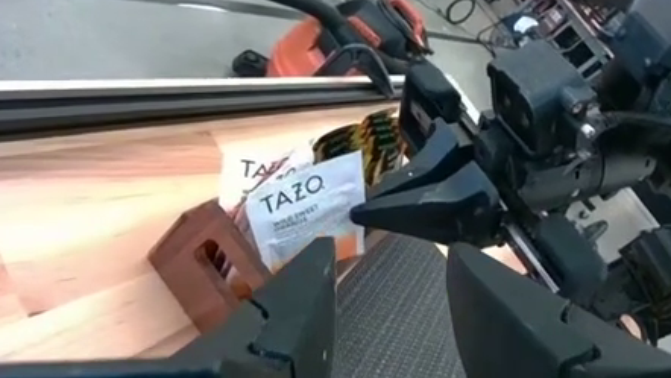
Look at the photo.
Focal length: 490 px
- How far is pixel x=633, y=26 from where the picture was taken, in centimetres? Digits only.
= 26
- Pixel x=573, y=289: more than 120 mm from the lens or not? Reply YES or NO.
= YES
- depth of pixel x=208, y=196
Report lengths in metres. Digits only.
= 0.34
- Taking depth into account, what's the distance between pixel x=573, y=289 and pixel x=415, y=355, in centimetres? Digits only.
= 18
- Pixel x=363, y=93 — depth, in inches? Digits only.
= 22
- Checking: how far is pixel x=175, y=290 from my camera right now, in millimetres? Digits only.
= 282
